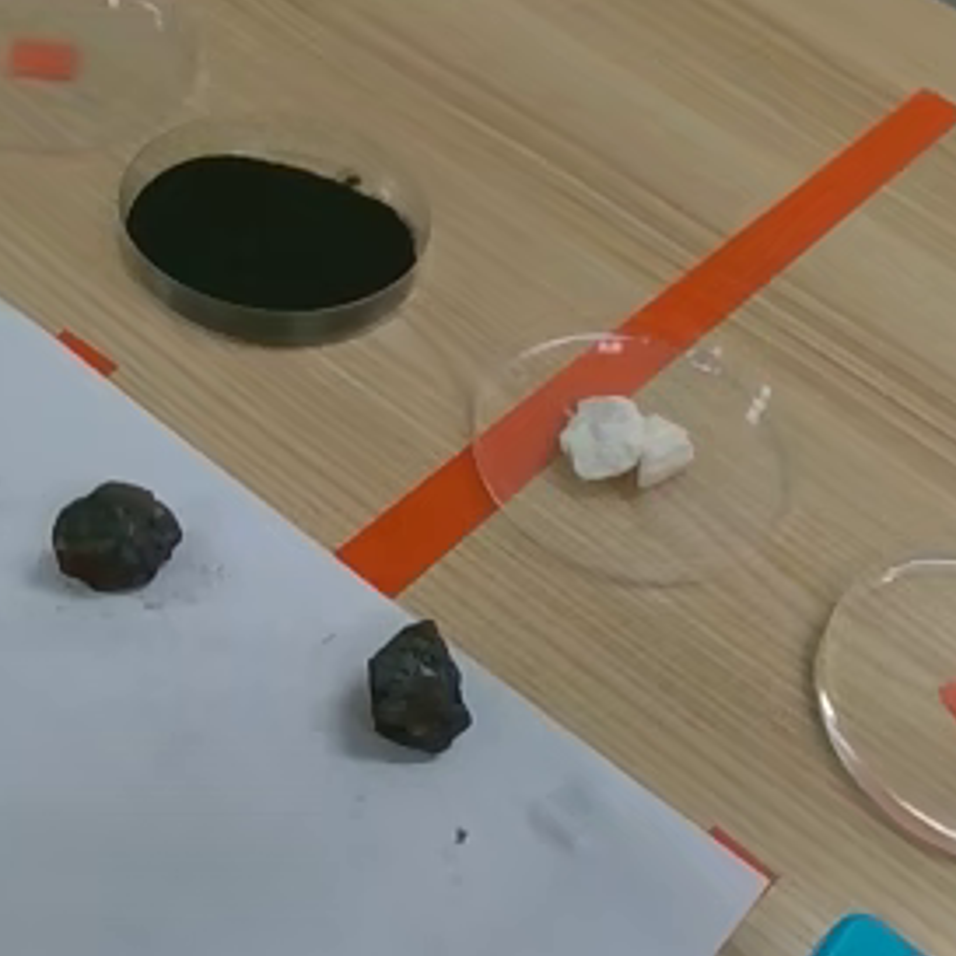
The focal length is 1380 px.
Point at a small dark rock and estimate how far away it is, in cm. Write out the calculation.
Pixel: (418, 709)
Edges: (389, 643), (442, 750)
Apparent span = √((442 − 389)² + (750 − 643)²) = 119 px
Real span ≈ 2.7 cm
Depth = focal length × real span / apparent span = 1380 × 2.7 / 119 = 31.3 cm
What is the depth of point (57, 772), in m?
0.294
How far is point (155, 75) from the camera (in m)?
0.429
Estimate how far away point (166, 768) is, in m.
0.299
